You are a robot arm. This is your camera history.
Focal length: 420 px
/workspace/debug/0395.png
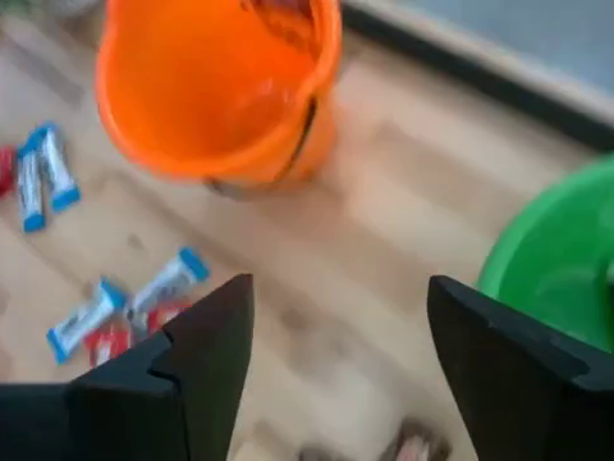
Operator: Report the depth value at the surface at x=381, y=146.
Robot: Around 35.5 cm
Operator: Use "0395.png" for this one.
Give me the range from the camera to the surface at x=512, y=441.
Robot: Around 7.3 cm
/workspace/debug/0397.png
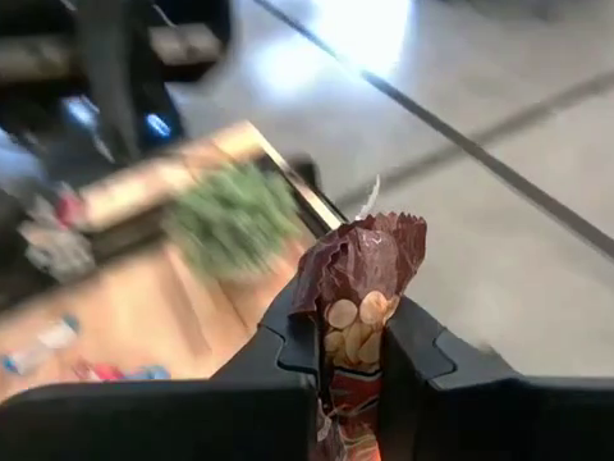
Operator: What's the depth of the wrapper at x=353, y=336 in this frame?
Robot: Around 7.5 cm
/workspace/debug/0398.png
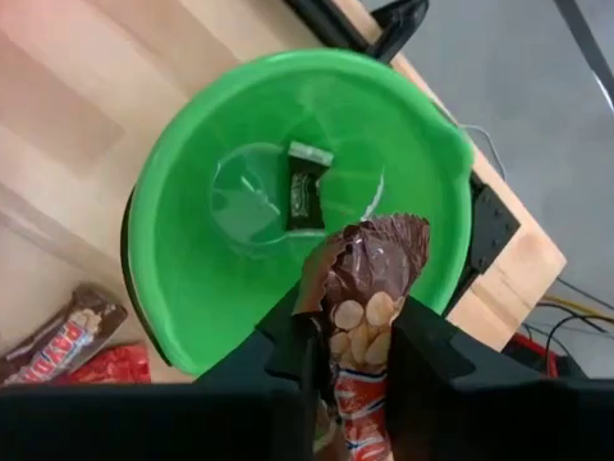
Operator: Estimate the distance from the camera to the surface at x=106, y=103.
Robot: Around 27.0 cm
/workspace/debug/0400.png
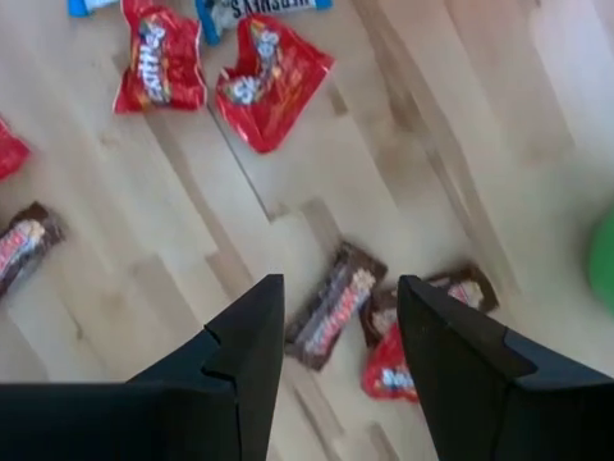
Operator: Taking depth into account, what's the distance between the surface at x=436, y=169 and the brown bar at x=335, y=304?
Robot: Around 12.0 cm
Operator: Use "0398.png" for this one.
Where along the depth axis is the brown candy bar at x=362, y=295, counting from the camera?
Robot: Around 8.2 cm
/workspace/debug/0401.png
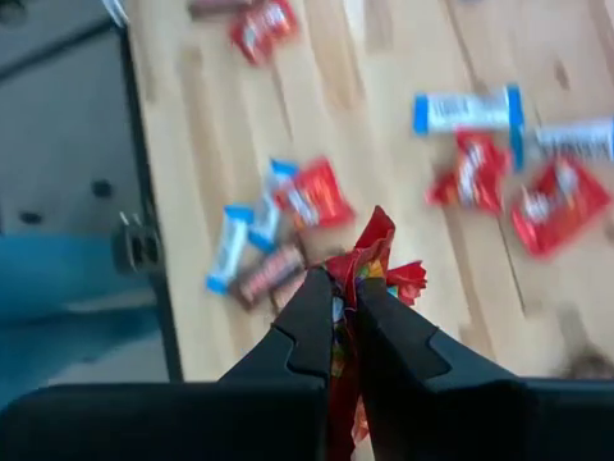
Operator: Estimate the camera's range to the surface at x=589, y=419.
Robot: Around 3.5 cm
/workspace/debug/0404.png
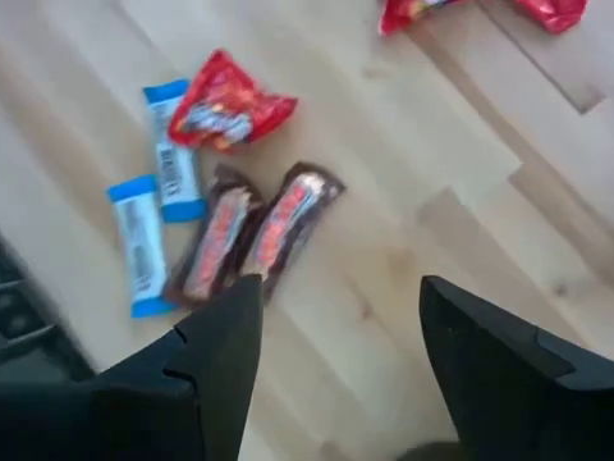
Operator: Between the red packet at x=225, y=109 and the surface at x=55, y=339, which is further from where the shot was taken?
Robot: The surface at x=55, y=339
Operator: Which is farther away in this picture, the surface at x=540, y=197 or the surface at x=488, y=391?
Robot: The surface at x=540, y=197
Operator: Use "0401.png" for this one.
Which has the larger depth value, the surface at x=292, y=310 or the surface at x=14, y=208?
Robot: The surface at x=14, y=208
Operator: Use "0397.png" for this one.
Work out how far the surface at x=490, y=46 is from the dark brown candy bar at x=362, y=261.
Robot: Around 296.5 cm
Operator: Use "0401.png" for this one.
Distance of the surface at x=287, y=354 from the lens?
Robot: Around 6.6 cm
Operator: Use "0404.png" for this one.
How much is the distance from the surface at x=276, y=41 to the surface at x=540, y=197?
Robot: Around 19.9 cm
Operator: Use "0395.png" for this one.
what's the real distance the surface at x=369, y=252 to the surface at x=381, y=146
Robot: Around 9.2 cm
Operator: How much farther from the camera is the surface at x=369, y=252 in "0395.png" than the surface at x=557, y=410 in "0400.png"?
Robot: 29.0 cm
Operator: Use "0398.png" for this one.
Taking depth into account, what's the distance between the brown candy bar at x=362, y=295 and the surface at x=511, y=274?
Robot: Around 38.6 cm
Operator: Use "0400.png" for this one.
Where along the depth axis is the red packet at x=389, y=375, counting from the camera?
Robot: Around 31.5 cm
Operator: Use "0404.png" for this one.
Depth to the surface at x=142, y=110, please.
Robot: Around 30.0 cm
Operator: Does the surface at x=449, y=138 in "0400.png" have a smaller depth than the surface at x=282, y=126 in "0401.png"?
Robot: Yes
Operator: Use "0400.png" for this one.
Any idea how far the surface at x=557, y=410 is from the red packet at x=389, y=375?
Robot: Around 27.9 cm
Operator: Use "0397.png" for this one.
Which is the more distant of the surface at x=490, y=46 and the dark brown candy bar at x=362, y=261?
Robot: The surface at x=490, y=46
